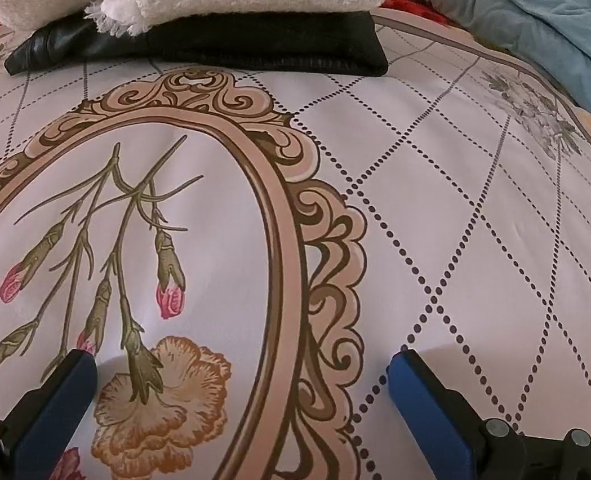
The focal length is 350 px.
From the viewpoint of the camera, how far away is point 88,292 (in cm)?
10.9

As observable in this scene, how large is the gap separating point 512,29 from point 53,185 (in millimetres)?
612

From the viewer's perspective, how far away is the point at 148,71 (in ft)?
0.704

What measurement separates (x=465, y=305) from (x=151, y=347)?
120 millimetres

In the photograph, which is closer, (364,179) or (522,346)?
(522,346)

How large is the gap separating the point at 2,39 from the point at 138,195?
1.548 feet

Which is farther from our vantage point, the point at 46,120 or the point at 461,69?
the point at 461,69

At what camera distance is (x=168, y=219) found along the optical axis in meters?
0.134

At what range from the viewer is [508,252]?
0.151 m

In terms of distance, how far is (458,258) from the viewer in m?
0.144

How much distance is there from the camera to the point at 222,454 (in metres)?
0.085

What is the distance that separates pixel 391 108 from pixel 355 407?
0.186m

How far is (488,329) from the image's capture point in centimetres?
12.3

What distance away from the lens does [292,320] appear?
11.6cm

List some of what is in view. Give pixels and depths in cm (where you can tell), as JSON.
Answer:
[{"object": "crumpled light blue garment", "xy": [572, 12]}, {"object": "folded black leather garment", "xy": [245, 45]}, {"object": "floral oval medallion", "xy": [132, 265], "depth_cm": 11.9}]

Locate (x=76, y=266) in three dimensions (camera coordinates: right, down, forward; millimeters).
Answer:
(-83, 10, 115)

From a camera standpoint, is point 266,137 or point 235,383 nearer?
point 235,383

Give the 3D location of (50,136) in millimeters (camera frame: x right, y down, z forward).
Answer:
(-142, -64, 162)
